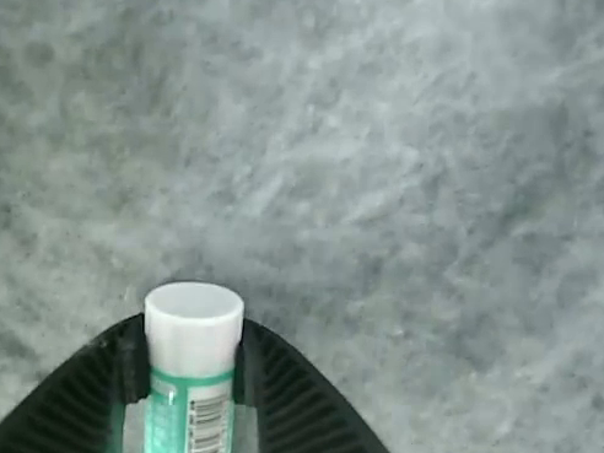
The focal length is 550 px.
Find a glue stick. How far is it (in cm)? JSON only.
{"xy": [192, 318], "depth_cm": 10.8}
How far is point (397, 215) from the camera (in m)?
0.112
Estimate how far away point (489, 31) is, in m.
0.100
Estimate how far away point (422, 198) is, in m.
0.111
